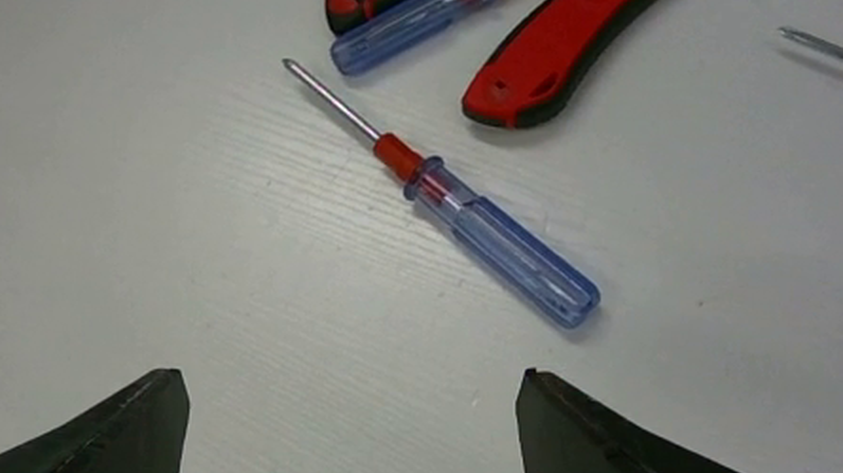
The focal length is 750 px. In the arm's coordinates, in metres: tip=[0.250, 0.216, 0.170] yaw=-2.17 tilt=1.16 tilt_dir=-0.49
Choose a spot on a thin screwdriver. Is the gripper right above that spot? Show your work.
Thin screwdriver: at (440, 6)
Where the gripper would land: (456, 446)
Offset right in the picture ≈ 0.003 m
Offset up in the picture ≈ 0.199 m
Picture right, in the arm's axes = (cos(yaw), sin(yaw)) = (cos(-2.17), sin(-2.17)) = (-0.564, -0.826)
Picture up, in the arm's axes = (-sin(yaw), cos(yaw)) = (0.826, -0.564)
Move = offset right × picture right + offset up × picture up = 0.003 × (-0.564, -0.826) + 0.199 × (0.826, -0.564) = (0.163, -0.115) m
Target = tip + move = (0.250, 0.216) + (0.163, -0.115) = (0.413, 0.101) m
Length of the move = √(0.163² + (-0.115)²) = 0.199 m
Lined up (within 0.02 m)? 0.199 ≥ 0.02, so no
